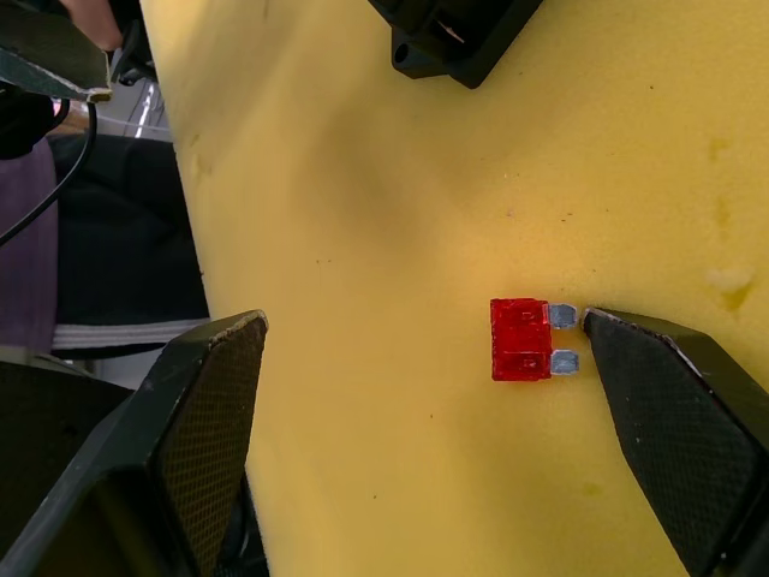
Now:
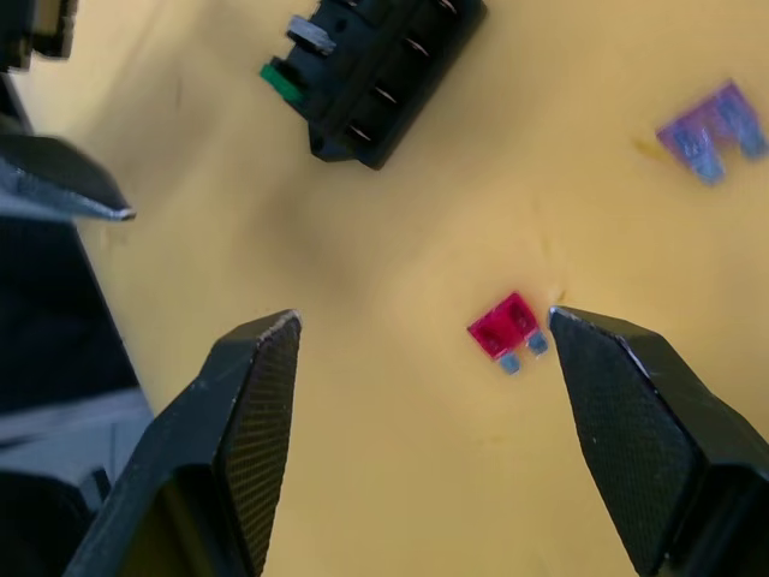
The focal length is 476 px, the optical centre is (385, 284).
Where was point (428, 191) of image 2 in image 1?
[539, 118]
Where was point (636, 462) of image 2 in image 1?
on the gripper
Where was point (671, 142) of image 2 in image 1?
out of view
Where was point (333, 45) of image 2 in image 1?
out of view
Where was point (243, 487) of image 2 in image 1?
on the gripper
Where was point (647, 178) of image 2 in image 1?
out of view
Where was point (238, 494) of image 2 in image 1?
on the gripper
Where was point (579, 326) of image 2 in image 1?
on the gripper
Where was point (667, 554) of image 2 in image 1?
on the gripper
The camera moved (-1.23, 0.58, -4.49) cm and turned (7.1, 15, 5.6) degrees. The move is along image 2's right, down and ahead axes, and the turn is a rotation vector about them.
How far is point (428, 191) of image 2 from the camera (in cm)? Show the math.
Match in image 1: (539, 118)
Lens distortion: small
Without the rotation = (539, 118) rotated by (-7.1, -15, -5.6) degrees = (394, 180)
Parallax in x = 394 - 428 = -34 px
Pixels from centre = 394 - 385 = 9 px
Depth = (focal length × move right - pixels from centre × move ahead) / parallax = (476 × (-1.23) - 9 × (-4.49)) / (-34) = (-585.48 - (-40.41)) / (-34) = -545.07 / (-34) = 16.0 cm
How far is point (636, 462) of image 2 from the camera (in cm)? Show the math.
Match in image 1: it moves with the camera, so can't triangulate
Estimated depth ≈ 7.1 cm
